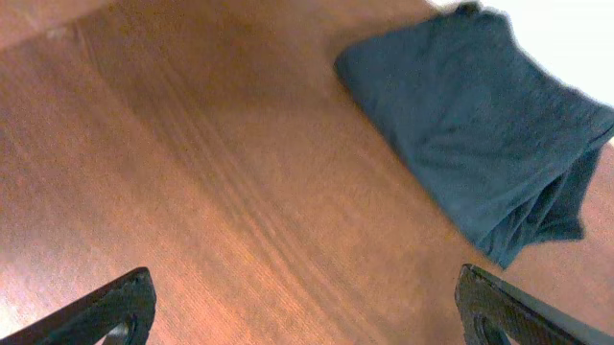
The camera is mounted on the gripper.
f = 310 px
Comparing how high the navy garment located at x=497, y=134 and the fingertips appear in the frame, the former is higher.
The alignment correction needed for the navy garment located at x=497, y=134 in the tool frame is 0.196 meters to the right and 0.033 meters down.
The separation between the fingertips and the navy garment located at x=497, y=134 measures 0.308 meters.
